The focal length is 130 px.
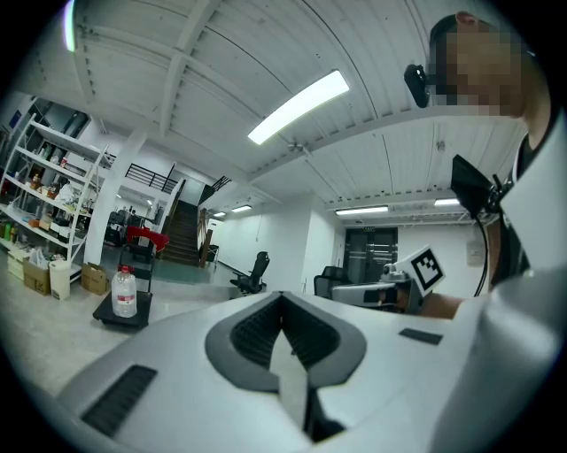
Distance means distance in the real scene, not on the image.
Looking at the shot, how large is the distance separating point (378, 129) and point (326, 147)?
2.310 ft

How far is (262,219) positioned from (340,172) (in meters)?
2.764

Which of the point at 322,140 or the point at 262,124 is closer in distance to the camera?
the point at 262,124

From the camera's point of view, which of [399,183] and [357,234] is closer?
[399,183]

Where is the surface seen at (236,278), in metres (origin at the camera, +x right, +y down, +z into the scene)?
(-1.320, 1.517, 3.667)

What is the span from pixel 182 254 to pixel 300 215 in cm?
393.9

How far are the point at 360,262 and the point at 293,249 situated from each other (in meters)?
2.897

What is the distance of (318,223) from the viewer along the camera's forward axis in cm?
333.1

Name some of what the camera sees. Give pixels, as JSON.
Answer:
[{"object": "jug", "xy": [125, 293]}, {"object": "cart", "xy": [135, 320]}]

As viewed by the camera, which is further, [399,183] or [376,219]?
[376,219]

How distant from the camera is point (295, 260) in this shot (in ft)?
9.812

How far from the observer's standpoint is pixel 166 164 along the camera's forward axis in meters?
6.023

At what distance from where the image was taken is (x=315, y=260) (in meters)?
3.171

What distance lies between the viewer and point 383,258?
3.828 metres

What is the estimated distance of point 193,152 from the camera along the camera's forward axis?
210.9 centimetres

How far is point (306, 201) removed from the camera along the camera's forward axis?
328.6 cm

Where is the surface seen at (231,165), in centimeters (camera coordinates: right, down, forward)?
(-107.7, -132.6, 266.9)

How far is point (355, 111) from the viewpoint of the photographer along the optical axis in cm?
115.8
